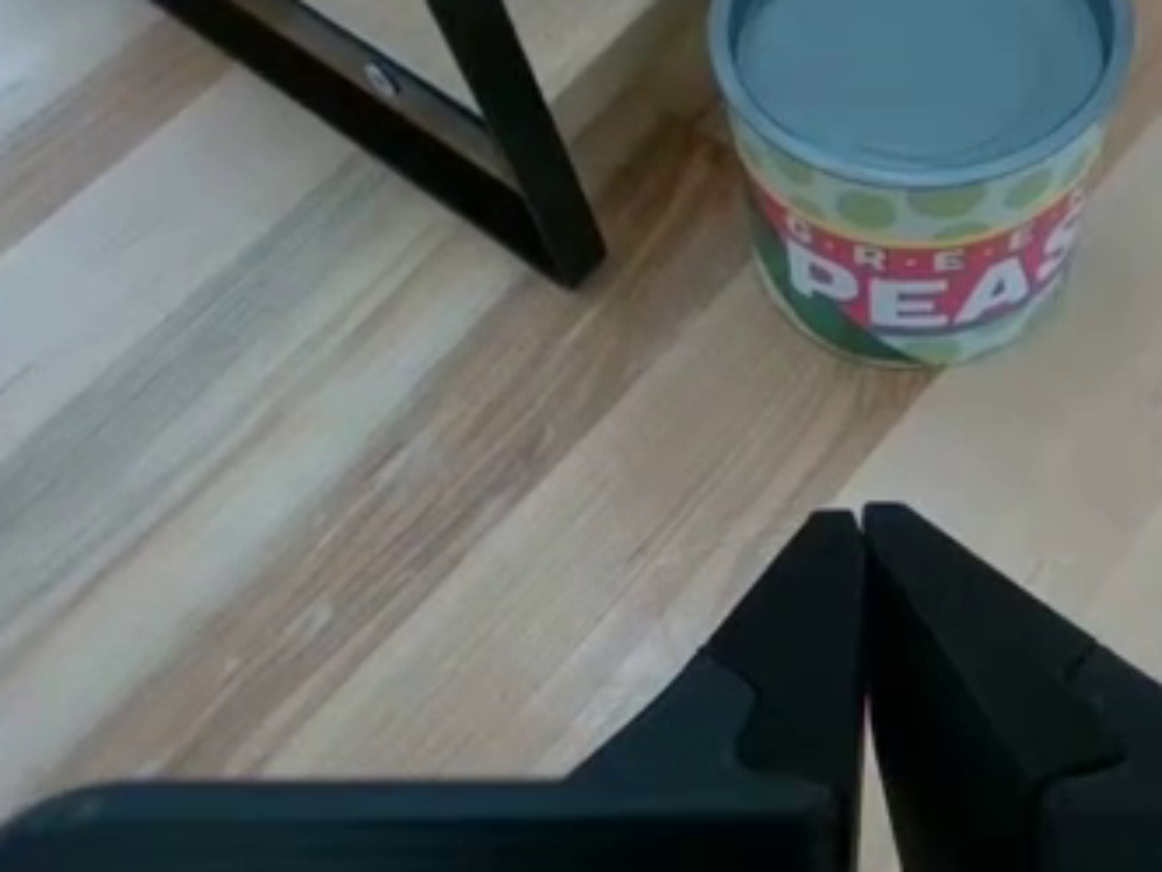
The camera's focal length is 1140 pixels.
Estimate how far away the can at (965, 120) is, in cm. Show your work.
Physical span ≈ 5.5 cm
Endpoints: (729, 120), (1107, 120)
Span in the image = 1107 − 729 = 378 px
Distance = focal length × physical span ÷ span in the image = 1140 × 5.5 ÷ 378 = 16.6 cm
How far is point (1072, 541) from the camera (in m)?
0.190
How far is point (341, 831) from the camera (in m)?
0.035
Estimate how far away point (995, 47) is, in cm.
17.6
